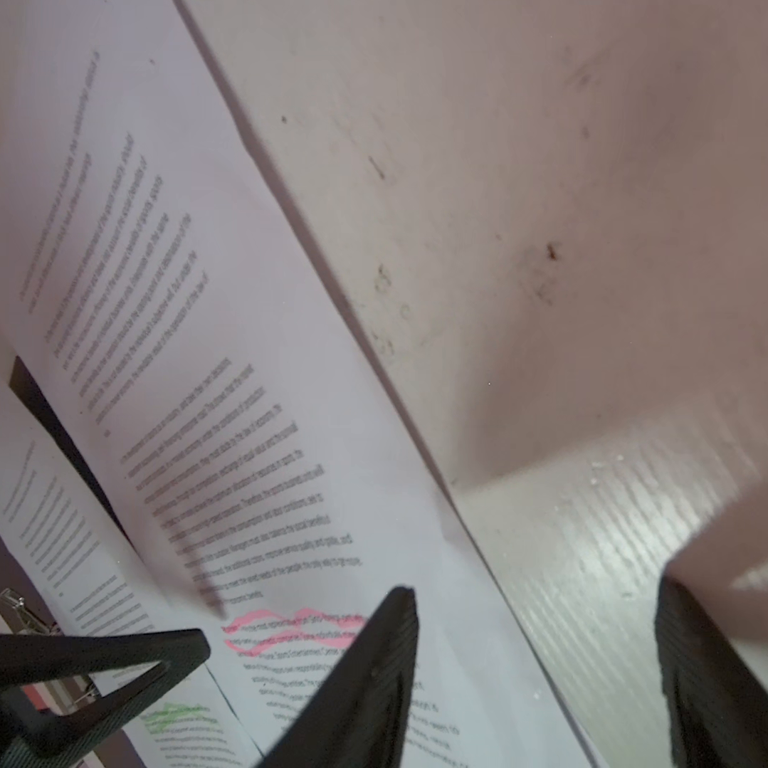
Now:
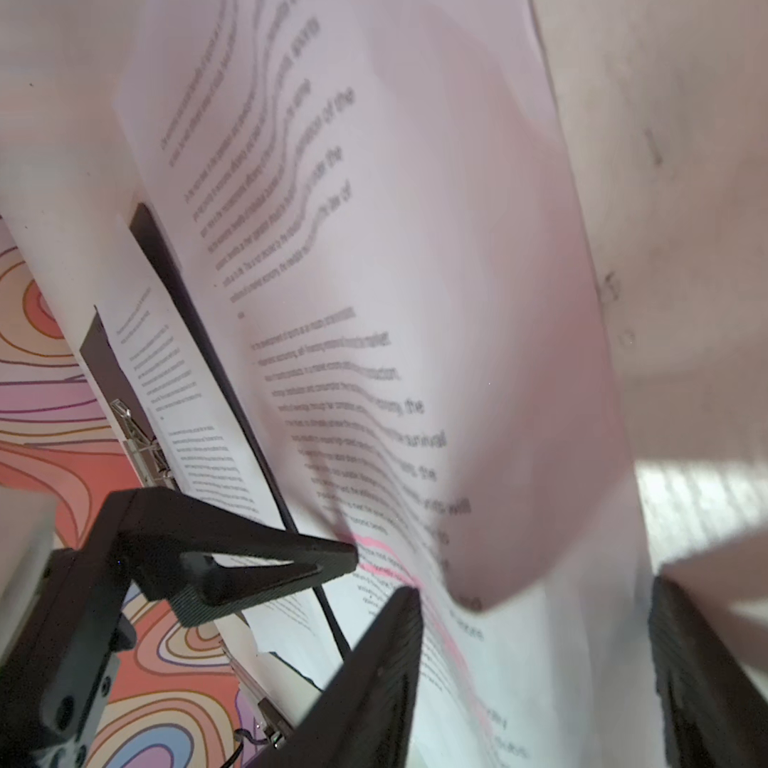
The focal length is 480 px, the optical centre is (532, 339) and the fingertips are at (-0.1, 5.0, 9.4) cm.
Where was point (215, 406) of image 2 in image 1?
[114, 547]
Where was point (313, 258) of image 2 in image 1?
[169, 356]
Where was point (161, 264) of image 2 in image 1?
[40, 410]
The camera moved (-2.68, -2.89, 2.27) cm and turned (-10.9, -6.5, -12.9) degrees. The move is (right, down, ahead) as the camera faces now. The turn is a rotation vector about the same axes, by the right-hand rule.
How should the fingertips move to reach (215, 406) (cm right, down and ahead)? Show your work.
Same point in image 1: (114, 547)
Lens distortion: small, but non-square pixels can throw off triangulation
Depth by eye ≈ 25.3 cm
Right of the camera ≈ -16.7 cm
Down from the camera ≈ 3.3 cm
From the fingertips = (right, down, depth) − fingertips = (-16.7, 3.3, 25.3) − (-0.1, 5.0, 9.4) = (-16.6, -1.7, 15.9) cm
Is that point where the fingertips would close? no
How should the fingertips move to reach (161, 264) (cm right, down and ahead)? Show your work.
Same point in image 1: (40, 410)
Lens distortion: small, but non-square pixels can throw off triangulation
Depth by eye ≈ 23.2 cm
Right of the camera ≈ -17.9 cm
Down from the camera ≈ -3.4 cm
From the fingertips = (right, down, depth) − fingertips = (-17.9, -3.4, 23.2) − (-0.1, 5.0, 9.4) = (-17.8, -8.4, 13.8) cm
Is that point where the fingertips would close? no
